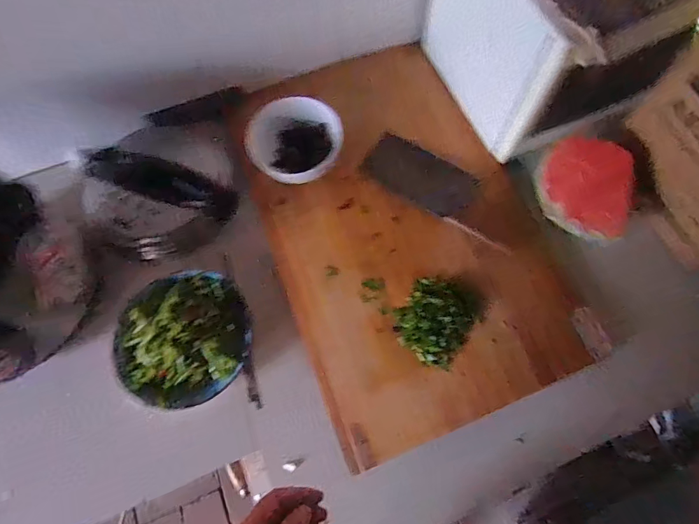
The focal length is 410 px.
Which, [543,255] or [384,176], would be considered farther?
[384,176]

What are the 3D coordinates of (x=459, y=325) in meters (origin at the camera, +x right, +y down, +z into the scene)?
(0.166, 0.094, 0.603)

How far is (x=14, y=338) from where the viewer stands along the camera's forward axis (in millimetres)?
539

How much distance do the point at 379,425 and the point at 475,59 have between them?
58.8 centimetres

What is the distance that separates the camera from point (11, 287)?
1.749 ft

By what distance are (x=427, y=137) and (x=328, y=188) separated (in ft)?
0.68

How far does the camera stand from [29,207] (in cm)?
55.7

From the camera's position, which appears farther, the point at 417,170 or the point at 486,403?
the point at 417,170

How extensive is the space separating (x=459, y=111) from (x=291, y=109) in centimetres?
30.8

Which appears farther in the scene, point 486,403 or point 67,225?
point 67,225

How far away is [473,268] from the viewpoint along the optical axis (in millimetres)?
650

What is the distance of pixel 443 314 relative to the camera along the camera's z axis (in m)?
0.60

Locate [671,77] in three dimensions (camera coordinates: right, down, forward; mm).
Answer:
(450, -258, 540)

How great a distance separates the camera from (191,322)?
612 mm

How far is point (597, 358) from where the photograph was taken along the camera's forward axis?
23.73 inches

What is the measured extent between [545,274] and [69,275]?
2.332 feet

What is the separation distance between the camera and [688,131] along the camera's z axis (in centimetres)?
54.6

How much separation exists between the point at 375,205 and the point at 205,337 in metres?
0.34

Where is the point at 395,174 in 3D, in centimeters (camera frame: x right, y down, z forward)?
(8.3, -15.4, 71.2)

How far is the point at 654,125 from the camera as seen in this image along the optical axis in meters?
0.59

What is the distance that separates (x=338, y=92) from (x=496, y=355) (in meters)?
0.54
